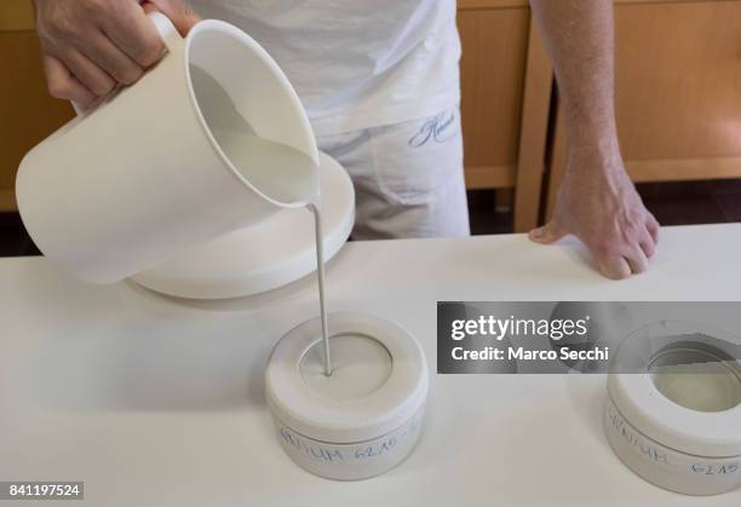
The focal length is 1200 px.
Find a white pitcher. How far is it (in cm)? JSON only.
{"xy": [171, 159], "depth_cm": 84.8}
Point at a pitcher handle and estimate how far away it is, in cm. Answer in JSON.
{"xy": [166, 39], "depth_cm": 88.5}
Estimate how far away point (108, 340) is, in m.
1.075
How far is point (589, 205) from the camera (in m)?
1.174
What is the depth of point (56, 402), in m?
1.023
